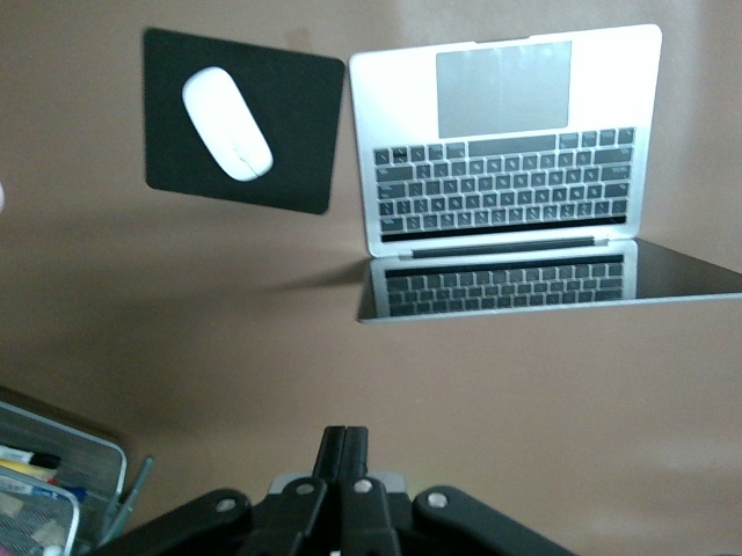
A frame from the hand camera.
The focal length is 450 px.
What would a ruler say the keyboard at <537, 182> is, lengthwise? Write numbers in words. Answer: two hundred sixty-nine millimetres
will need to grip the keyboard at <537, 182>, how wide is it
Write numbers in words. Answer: ninety-seven millimetres
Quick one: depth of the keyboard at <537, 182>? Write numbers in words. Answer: four hundred eighty millimetres
